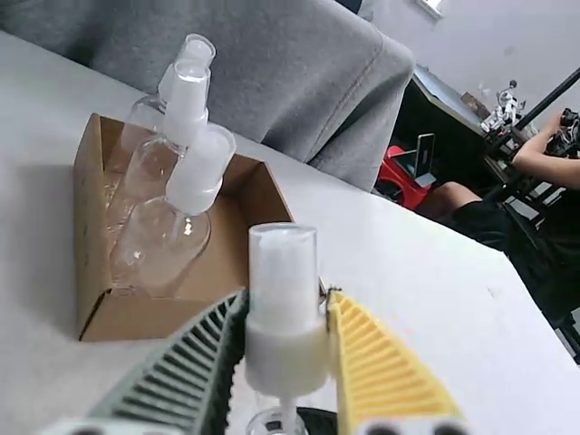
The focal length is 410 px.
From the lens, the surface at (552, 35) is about 90.5 in away.
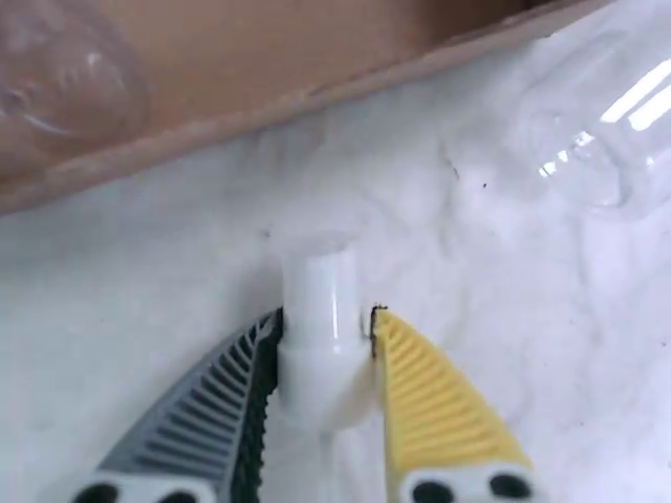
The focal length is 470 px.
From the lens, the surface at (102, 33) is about 4.8 in away.
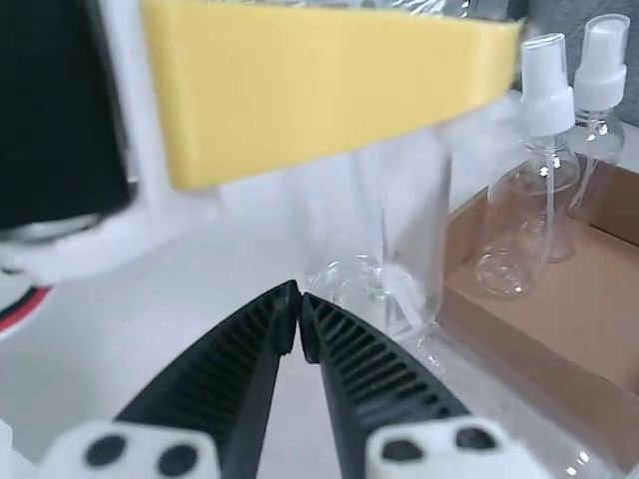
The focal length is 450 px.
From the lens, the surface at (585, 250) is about 13.3 in away.
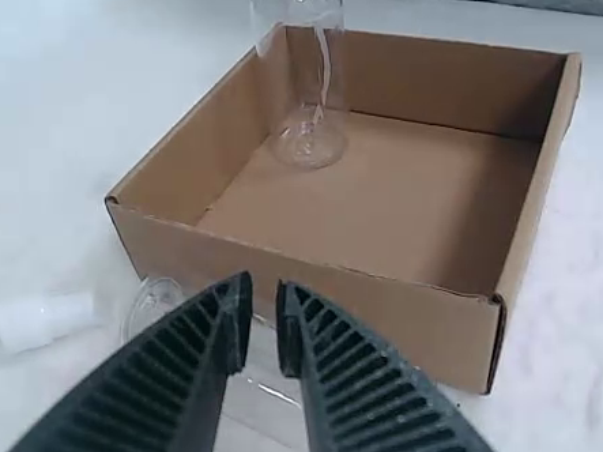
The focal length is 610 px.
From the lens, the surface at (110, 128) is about 15.5 in away.
